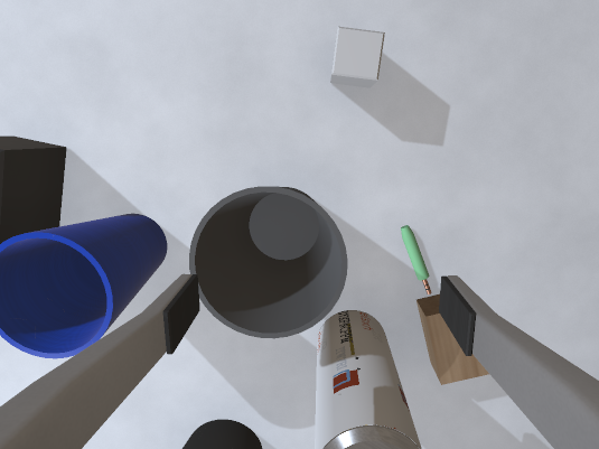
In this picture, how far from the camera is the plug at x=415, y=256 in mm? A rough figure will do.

294

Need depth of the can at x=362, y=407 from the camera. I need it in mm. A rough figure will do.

201

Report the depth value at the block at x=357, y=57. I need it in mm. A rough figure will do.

235

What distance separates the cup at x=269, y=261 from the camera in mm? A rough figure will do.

298

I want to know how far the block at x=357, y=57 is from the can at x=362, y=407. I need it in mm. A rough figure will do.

190

